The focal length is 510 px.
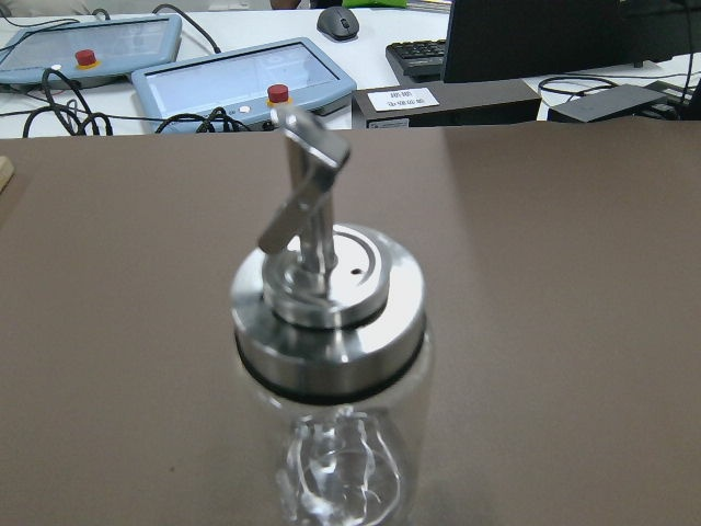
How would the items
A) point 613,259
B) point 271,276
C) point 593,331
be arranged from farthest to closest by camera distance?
point 613,259 > point 593,331 > point 271,276

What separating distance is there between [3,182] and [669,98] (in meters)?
0.773

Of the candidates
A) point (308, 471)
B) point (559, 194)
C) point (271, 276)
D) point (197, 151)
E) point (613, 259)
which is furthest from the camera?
point (197, 151)

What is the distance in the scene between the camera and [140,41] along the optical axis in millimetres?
880

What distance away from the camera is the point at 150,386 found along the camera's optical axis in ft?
0.978

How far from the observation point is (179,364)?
1.015 ft

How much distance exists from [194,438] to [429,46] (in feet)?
2.547

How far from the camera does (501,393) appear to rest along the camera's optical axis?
292 millimetres

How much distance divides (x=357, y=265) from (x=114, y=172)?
0.404 metres

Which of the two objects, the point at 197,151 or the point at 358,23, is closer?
the point at 197,151

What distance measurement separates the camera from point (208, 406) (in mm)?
289

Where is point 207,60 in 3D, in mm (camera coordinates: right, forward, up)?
(-231, 811, 321)

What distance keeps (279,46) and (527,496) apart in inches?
31.12

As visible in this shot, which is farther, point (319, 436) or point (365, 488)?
point (365, 488)

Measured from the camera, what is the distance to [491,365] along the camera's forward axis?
1.004ft

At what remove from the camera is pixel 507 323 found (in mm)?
329

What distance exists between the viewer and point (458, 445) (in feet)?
0.884

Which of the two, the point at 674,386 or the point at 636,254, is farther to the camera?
the point at 636,254

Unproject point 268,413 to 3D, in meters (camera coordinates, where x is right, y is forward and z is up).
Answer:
(-0.022, 0.136, -0.041)

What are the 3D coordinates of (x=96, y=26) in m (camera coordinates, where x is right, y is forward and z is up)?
(-0.471, 0.932, 0.433)

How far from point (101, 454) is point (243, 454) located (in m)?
0.076

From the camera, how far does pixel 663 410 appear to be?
28.3cm

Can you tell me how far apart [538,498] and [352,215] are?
242 mm
